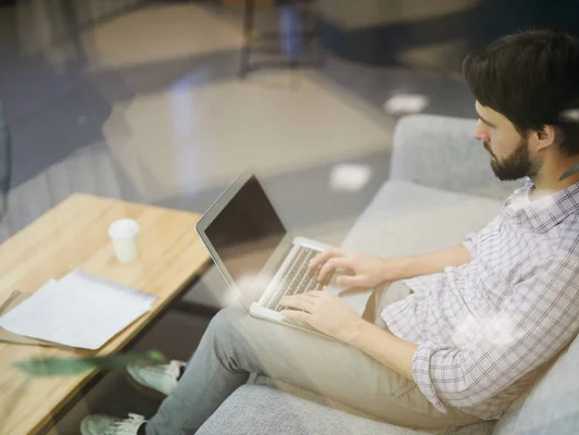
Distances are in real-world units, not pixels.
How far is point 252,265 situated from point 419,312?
420mm

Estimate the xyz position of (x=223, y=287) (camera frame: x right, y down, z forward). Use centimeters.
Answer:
(-21, 22, 204)

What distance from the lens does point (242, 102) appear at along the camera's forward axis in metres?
3.66

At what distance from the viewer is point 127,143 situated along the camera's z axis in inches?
125

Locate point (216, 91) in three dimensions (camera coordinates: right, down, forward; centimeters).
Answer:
(-43, -74, 379)

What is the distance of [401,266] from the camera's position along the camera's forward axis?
1598 millimetres

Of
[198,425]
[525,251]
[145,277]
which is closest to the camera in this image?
[525,251]

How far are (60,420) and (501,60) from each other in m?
1.15

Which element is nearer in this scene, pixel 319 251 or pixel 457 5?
pixel 319 251

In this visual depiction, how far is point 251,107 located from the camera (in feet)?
11.8

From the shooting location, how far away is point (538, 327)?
3.47 ft

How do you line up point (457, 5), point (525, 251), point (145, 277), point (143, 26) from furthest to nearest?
point (143, 26), point (457, 5), point (145, 277), point (525, 251)

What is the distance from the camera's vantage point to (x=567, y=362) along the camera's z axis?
1.02 m

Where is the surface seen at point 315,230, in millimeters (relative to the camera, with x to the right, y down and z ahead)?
(106, 51, 2579)

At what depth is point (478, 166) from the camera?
2040 mm

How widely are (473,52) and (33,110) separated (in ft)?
8.12

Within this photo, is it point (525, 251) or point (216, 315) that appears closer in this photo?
point (525, 251)

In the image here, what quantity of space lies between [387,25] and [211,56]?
1169 mm

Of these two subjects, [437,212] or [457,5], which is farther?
[457,5]

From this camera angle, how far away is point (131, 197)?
245 cm

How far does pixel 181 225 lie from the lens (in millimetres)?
1879

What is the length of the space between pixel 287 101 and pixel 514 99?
2.58m

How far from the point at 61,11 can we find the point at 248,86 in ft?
4.87
